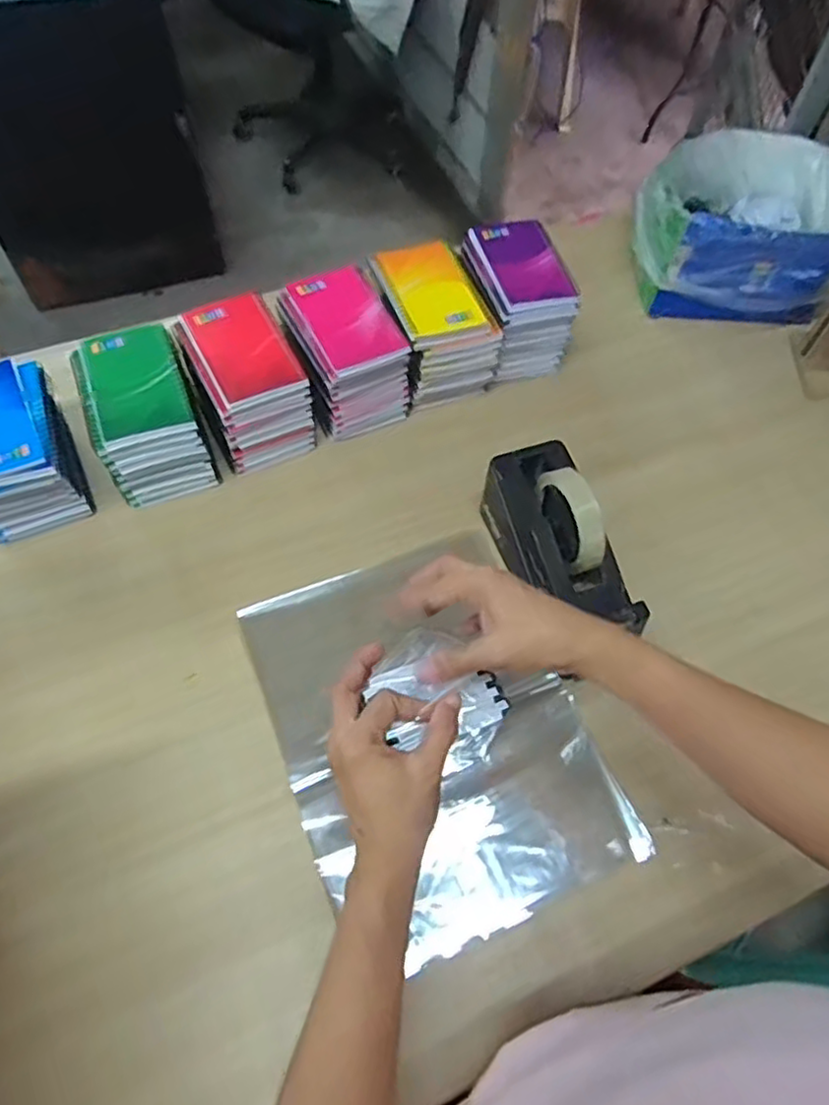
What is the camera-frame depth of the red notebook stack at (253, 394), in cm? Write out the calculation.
Opposite edges: (218, 301), (285, 461)
Physical size across the line of sight ≈ 17.9 cm
Size in pixels = √((285 − 218)² + (461 − 301)²) = 173 px
Focal length ≈ 670 px
Distance = focal length × physical size / size in pixels = 670 × 17.9 / 173 = 69.3 cm
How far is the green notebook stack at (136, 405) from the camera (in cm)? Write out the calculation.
Opposite edges: (112, 332), (169, 500)
Physical size across the line of sight ≈ 17.6 cm
Size in pixels = √((169 − 112)² + (500 − 332)²) = 177 px
Distance = focal length × physical size / size in pixels = 670 × 17.6 / 177 = 66.6 cm
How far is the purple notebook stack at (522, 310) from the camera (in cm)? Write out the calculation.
Opposite edges: (507, 222), (545, 375)
Physical size across the line of sight ≈ 18.3 cm
Size in pixels = √((545 − 507)² + (375 − 222)²) = 158 px
Distance = focal length × physical size / size in pixels = 670 × 18.3 / 158 = 77.6 cm
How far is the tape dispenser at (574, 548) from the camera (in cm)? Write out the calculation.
Opposite edges: (547, 441), (638, 634)
Physical size across the line of sight ≈ 19.5 cm
Size in pixels = √((638 − 547)² + (634 − 441)²) = 213 px
Distance = focal length × physical size / size in pixels = 670 × 19.5 / 213 = 61.3 cm
